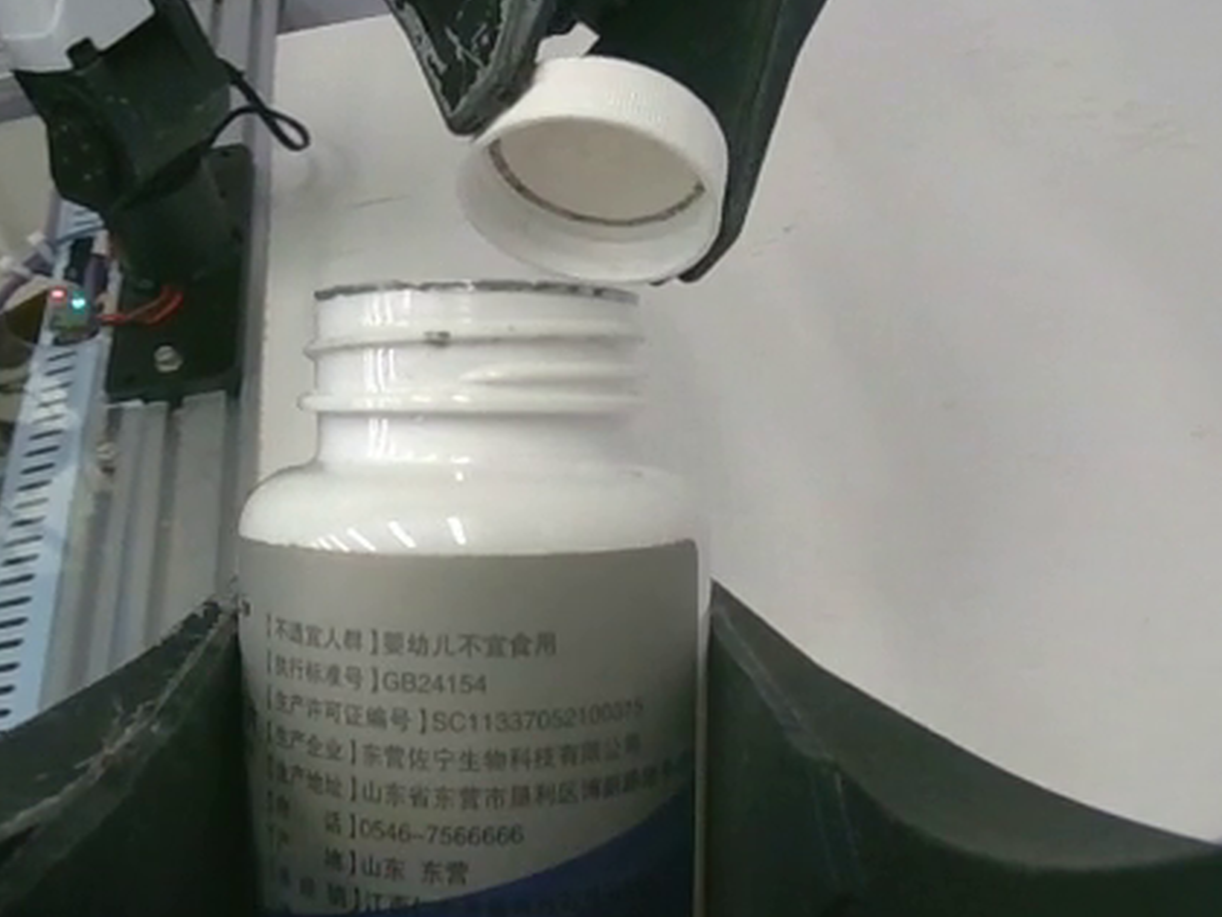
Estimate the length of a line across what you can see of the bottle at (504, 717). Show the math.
Physical size ≈ 4.4 cm
Opposite edges: (248, 717), (699, 717)
Size in pixels = 699 − 248 = 451 px
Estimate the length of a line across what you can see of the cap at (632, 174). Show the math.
Physical size ≈ 3.6 cm
Opposite edges: (473, 148), (722, 190)
Size in pixels = √((722 − 473)² + (190 − 148)²) = 253 px
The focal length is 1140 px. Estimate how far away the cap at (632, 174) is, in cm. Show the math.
Distance = focal length × physical size / size in pixels = 1140 × 3.6 / 253 = 16.2 cm
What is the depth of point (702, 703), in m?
0.119
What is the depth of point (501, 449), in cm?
10.5
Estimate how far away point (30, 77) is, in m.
0.505
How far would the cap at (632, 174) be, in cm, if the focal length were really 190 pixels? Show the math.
Distance = focal length × physical size / size in pixels = 190 × 3.6 / 253 = 2.7 cm
